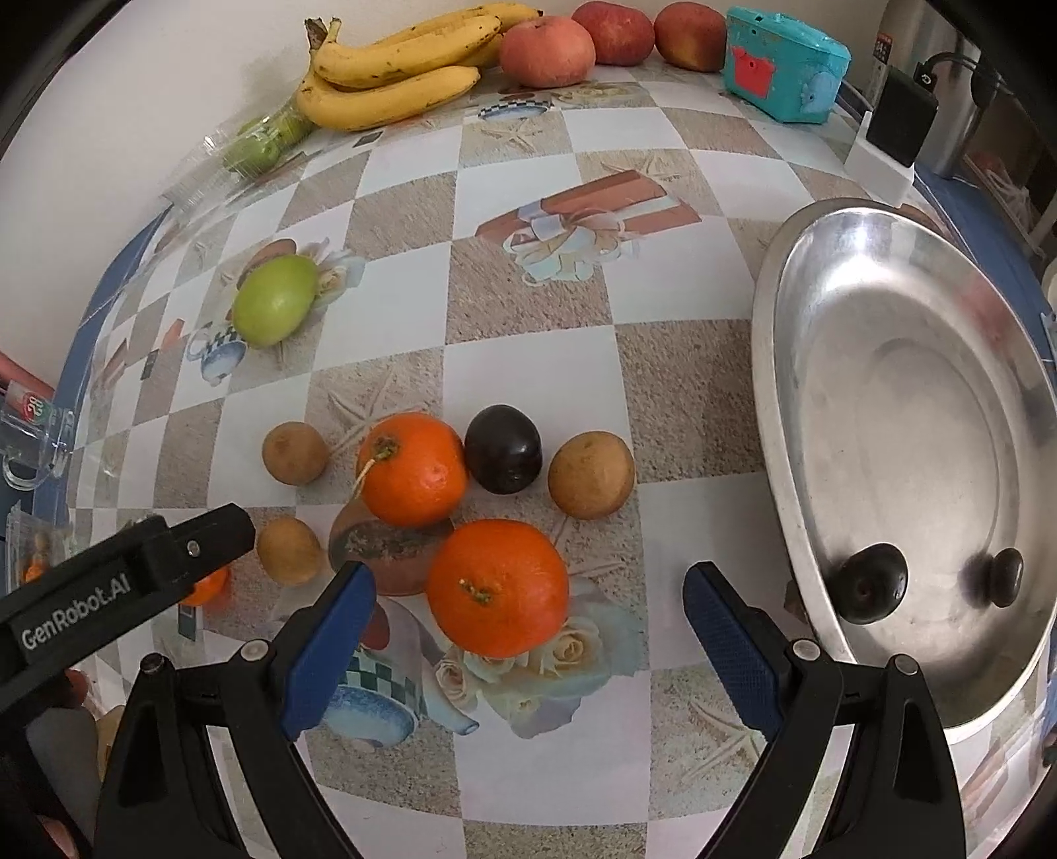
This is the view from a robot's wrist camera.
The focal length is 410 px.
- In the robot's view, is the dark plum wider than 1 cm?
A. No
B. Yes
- B
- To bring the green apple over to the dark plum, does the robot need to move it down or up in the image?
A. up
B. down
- B
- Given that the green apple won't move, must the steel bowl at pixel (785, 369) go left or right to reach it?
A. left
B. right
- A
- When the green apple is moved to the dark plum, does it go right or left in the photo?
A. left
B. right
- B
